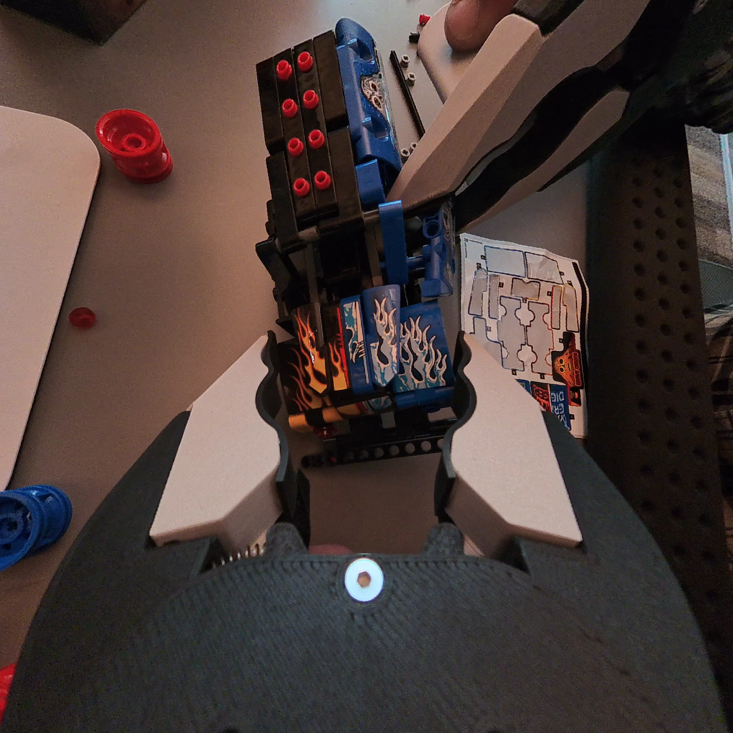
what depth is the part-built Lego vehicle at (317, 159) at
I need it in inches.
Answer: The camera is 4.4 in from the part-built Lego vehicle at (317, 159).
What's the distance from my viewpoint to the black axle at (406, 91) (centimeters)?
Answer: 24.6 cm, roughly.
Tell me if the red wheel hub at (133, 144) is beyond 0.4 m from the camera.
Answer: no
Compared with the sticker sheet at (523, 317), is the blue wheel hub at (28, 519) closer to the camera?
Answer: yes
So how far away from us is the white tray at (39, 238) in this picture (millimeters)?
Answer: About 164 mm from the camera.
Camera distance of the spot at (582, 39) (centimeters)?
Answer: The spot at (582, 39) sits about 9.1 cm away.
